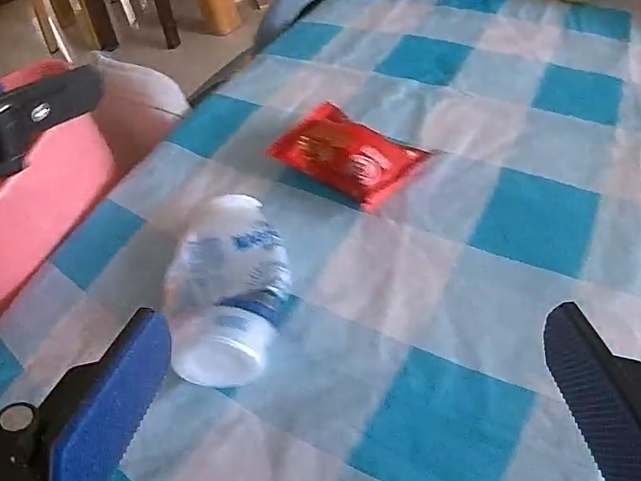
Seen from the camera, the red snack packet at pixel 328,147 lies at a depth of 25 cm.
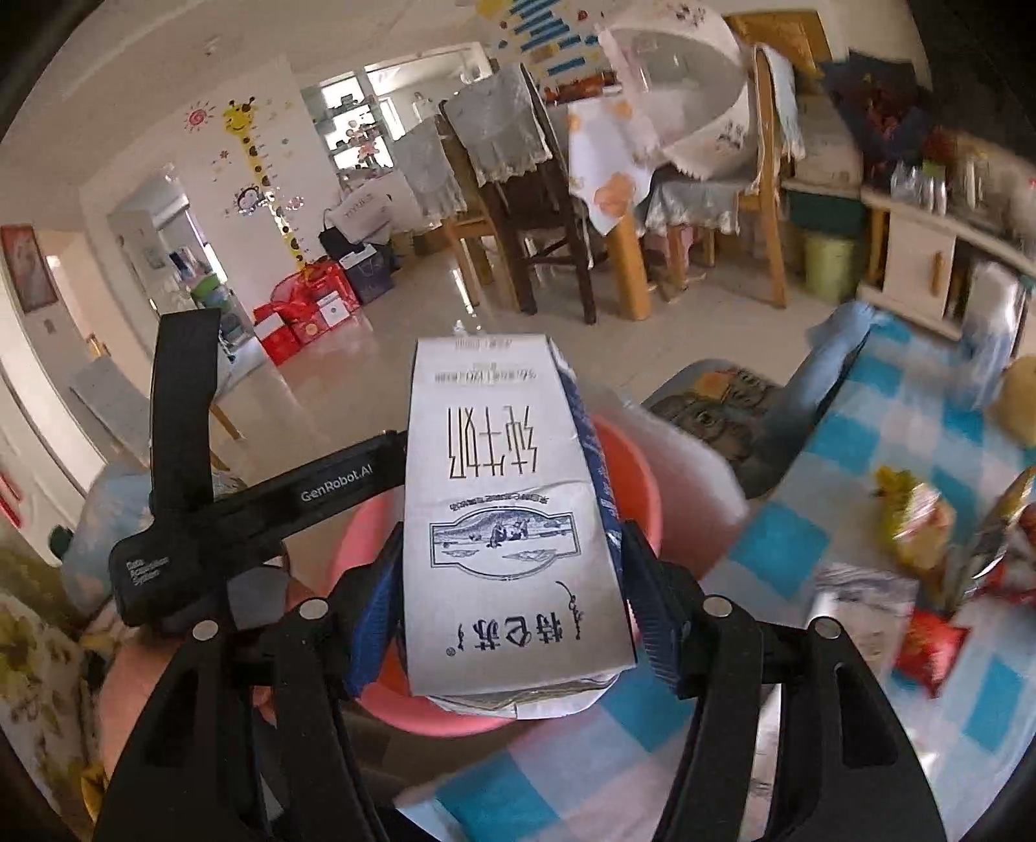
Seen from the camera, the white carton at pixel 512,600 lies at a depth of 9 cm.
